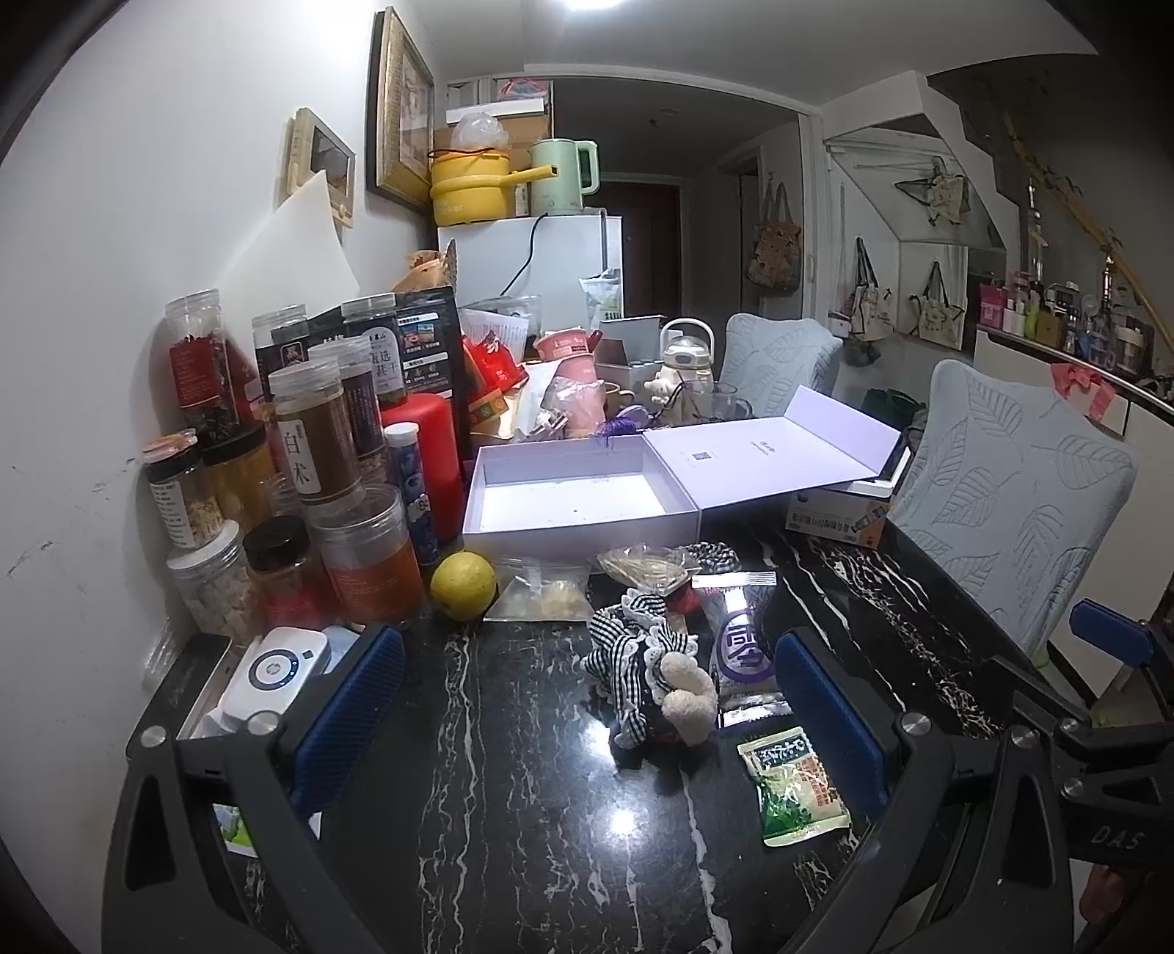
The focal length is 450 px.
In terms of depth, which comes first from the camera: the purple-and-silver snack packet seen at (742, 654) or the black marble table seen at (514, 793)? the black marble table
Is the lemon small enough across to fit a 4cm opening? Return a boolean. false
Say which is nearer to the lens: the lemon or the green packet seen at (797, 786). the green packet
